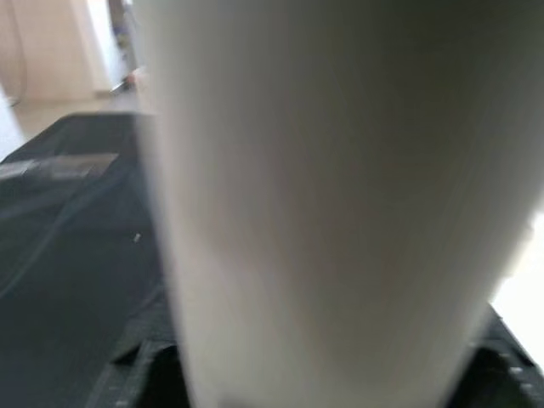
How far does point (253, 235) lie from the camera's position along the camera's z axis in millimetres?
55

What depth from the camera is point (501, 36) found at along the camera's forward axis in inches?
1.61

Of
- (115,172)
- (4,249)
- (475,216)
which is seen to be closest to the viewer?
(475,216)

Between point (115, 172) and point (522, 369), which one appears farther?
point (115, 172)

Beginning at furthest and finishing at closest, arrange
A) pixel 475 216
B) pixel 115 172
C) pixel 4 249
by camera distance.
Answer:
pixel 115 172, pixel 4 249, pixel 475 216

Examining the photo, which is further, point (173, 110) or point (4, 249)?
point (4, 249)

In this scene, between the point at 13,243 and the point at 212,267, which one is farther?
the point at 13,243

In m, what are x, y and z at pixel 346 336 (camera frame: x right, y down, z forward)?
(0.013, 0.024, 0.060)

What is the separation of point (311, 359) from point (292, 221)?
0.098ft

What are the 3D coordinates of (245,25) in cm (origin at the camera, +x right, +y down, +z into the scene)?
(-0.4, -2.3, 4.4)

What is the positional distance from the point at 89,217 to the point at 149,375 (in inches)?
14.58

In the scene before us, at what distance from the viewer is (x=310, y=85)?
0.146ft

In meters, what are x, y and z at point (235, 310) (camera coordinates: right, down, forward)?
(-0.007, 0.020, 0.062)

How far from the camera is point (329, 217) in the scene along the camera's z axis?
0.163 ft

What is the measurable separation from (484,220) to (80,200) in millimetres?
446

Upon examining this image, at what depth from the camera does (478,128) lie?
0.04 meters

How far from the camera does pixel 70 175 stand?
0.46m

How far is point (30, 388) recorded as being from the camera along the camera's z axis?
21.7 centimetres

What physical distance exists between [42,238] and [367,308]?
0.39 m

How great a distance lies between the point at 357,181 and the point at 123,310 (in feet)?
0.90

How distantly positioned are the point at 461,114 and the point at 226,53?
32 mm

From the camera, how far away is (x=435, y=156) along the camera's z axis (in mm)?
45

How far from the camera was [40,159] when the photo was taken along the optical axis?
505 mm
